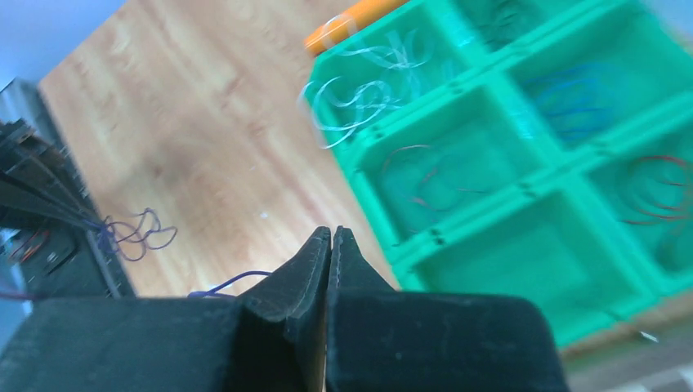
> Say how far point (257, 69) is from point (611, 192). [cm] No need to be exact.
48cm
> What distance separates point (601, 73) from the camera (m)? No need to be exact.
0.39m
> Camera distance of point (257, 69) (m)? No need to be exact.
0.52m
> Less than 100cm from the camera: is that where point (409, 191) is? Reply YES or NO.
YES
